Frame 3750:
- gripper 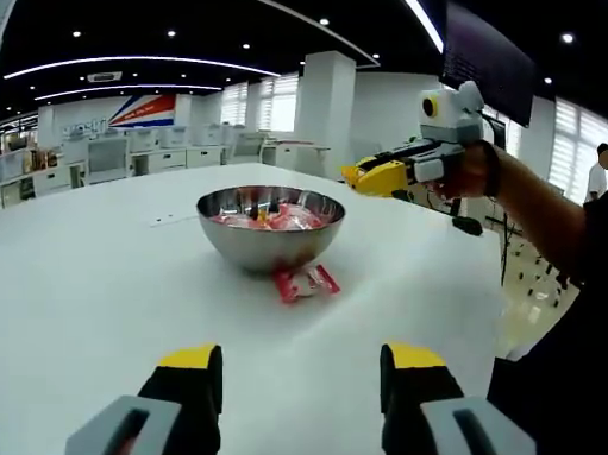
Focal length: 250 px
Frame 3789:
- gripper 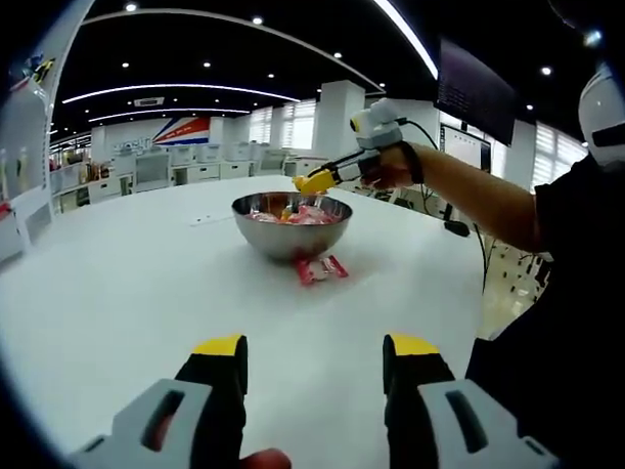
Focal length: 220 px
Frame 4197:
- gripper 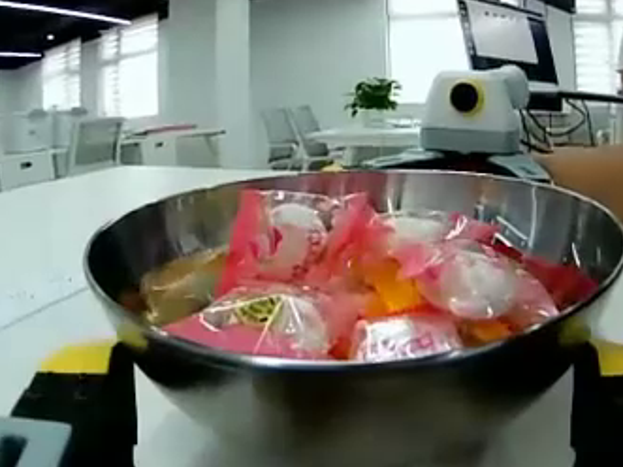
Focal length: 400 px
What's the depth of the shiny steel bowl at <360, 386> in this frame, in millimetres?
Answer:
62
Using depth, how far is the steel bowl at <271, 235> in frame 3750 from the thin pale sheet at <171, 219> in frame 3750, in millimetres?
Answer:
344
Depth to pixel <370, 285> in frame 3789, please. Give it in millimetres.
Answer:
314
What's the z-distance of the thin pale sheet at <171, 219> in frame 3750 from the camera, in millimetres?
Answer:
485
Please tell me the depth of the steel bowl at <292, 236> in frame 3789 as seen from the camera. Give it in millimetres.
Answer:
278
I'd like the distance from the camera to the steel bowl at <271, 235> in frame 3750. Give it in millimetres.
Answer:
251
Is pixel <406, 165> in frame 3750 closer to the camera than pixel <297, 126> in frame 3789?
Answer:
yep
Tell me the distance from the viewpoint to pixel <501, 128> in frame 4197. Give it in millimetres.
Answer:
261
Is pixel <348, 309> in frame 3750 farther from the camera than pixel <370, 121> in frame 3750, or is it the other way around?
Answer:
pixel <370, 121> in frame 3750
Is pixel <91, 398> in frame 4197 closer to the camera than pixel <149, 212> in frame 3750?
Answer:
yep
